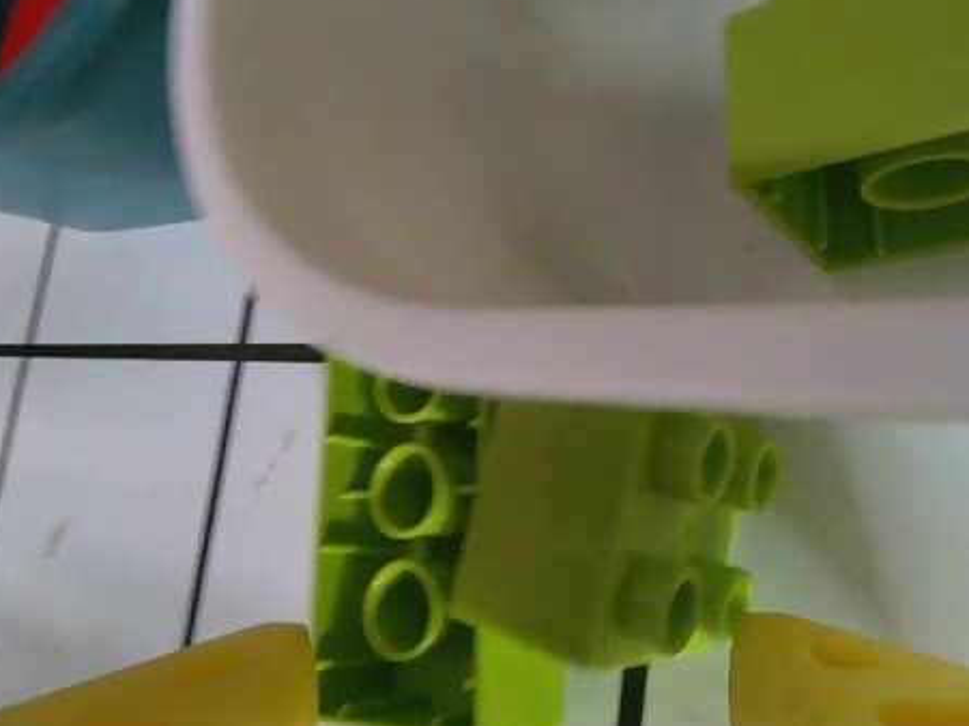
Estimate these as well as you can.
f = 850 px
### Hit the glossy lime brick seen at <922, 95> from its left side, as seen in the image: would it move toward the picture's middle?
no

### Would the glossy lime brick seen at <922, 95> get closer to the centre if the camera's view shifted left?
no

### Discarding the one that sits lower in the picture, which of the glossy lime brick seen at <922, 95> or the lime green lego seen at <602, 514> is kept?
the glossy lime brick

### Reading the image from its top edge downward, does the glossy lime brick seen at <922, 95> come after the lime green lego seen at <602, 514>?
no

